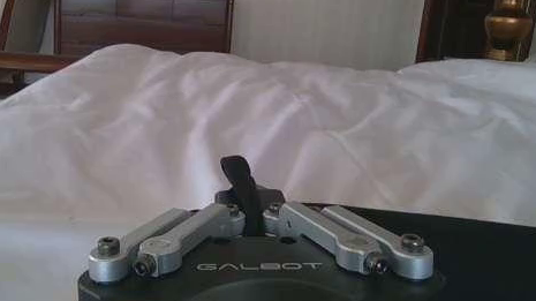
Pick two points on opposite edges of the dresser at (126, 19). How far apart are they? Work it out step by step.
True span ≈ 113.9 cm
Edge pixels: (54, 17), (230, 22)
Span in the image = √((230 − 54)² + (22 − 17)²) = 176 px
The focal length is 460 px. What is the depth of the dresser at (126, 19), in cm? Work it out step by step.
Distance from the camera = focal length × true span / span in the image = 460 × 113.9 / 176 = 297.7 cm
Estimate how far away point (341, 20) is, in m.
3.593
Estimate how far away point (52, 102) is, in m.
0.655
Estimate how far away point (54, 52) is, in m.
2.987
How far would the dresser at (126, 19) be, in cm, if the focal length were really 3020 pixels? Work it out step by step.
Distance from the camera = focal length × true span / span in the image = 3020 × 113.9 / 176 = 1954.4 cm
